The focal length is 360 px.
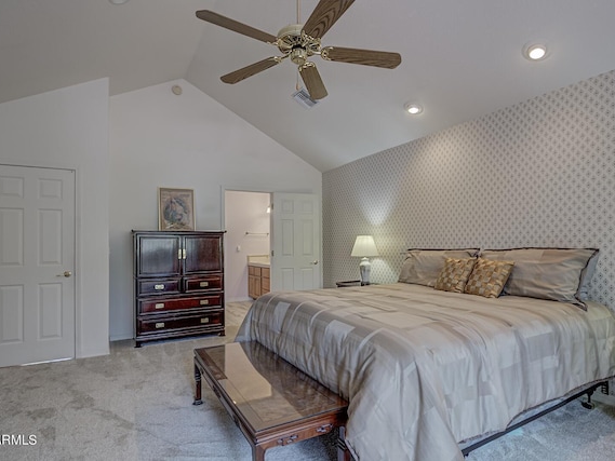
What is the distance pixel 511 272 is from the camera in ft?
9.36

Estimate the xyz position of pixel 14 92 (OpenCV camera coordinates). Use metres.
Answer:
(-2.70, -1.28, 3.31)

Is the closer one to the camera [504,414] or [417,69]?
[504,414]

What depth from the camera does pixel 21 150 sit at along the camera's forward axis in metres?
3.50

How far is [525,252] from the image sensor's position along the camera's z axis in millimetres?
2917

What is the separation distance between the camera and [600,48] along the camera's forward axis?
2476mm

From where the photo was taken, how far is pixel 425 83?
10.9 ft

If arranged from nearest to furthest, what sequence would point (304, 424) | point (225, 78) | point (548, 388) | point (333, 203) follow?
point (304, 424)
point (548, 388)
point (225, 78)
point (333, 203)

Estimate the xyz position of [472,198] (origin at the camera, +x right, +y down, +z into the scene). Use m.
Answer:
(1.65, -0.32, 3.63)

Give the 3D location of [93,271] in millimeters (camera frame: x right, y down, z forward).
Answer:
(-2251, 431, 3783)

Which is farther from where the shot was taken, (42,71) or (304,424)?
(42,71)

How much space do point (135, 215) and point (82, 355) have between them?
1.76 metres

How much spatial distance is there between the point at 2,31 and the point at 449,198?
396 centimetres

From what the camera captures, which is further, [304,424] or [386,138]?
[386,138]

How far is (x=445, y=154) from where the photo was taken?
12.7ft

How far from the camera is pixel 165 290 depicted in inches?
169

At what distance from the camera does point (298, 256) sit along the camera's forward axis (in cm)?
562

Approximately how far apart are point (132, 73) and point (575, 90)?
13.9ft

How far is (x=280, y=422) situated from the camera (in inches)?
61.0

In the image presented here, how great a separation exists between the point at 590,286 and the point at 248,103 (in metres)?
4.22

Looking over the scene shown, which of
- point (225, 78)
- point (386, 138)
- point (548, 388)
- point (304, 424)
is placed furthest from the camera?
point (386, 138)

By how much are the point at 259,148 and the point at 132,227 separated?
84.9 inches

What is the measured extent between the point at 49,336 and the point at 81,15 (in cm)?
295
